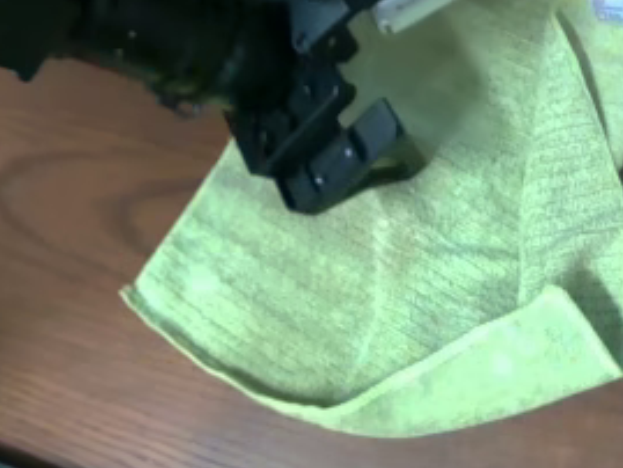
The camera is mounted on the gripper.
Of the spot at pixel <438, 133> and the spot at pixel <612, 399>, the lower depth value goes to the spot at pixel <612, 399>.
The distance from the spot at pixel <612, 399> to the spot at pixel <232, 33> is 24.6 cm.
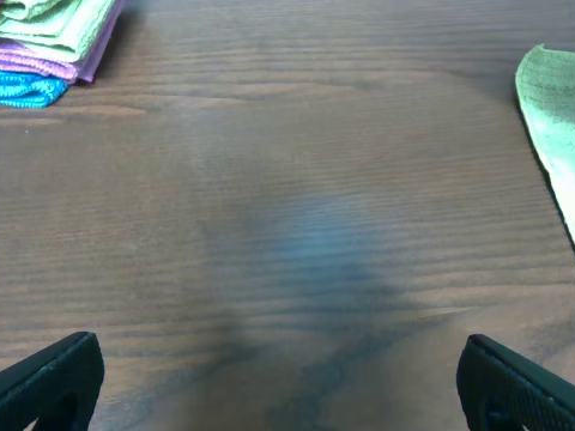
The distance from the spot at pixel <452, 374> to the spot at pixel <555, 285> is 8.1 cm.
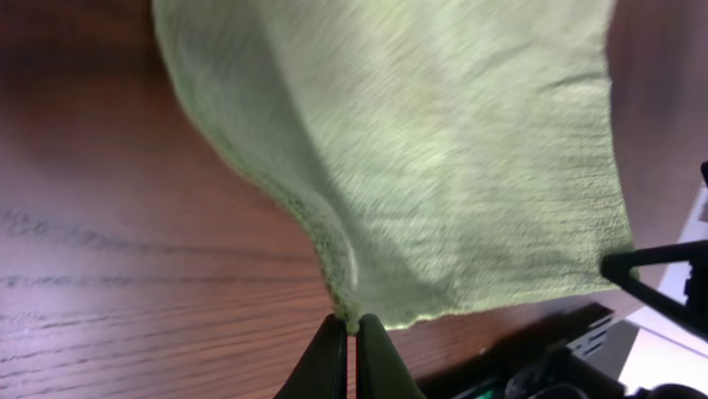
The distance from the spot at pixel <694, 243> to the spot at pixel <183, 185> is 29.4 cm.
